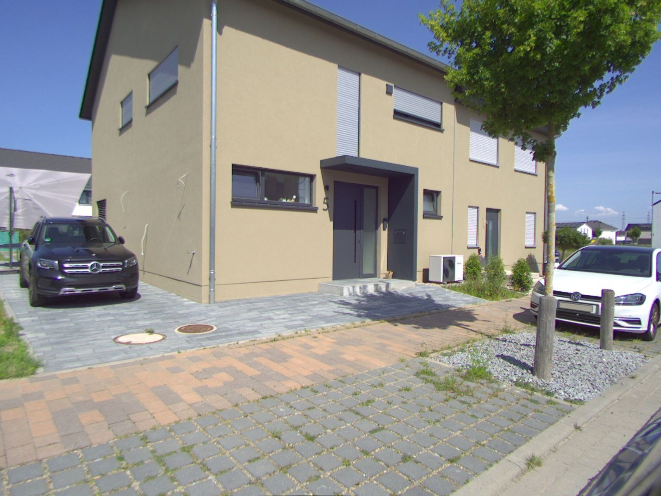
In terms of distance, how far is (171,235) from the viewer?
9268 mm

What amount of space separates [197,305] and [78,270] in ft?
7.09

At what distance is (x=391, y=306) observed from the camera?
330 inches

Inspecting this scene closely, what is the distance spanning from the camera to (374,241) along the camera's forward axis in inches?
447

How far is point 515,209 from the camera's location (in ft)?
52.7

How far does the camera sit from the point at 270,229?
891 centimetres

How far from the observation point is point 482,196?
47.6 ft

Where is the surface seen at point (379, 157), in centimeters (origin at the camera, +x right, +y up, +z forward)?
(130, 234, 1108)

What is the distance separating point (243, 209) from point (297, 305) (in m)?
2.26

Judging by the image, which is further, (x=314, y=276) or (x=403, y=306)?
(x=314, y=276)

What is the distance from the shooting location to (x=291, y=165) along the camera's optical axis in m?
9.22

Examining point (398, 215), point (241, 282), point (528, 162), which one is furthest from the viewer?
point (528, 162)

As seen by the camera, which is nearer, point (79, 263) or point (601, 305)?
point (601, 305)

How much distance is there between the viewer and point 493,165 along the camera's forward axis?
14939 millimetres

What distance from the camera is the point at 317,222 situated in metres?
9.77

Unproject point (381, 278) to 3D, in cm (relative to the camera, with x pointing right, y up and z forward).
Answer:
(131, -76, 1080)

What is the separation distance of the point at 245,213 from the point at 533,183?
1318 centimetres

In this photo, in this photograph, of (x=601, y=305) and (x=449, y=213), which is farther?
(x=449, y=213)

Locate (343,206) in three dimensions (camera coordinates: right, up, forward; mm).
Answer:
(340, 1020, 10506)

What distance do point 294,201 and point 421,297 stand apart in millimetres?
4147

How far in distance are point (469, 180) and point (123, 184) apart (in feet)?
36.8

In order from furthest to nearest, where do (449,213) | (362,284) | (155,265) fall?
(449,213), (155,265), (362,284)

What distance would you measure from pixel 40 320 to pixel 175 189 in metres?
3.85
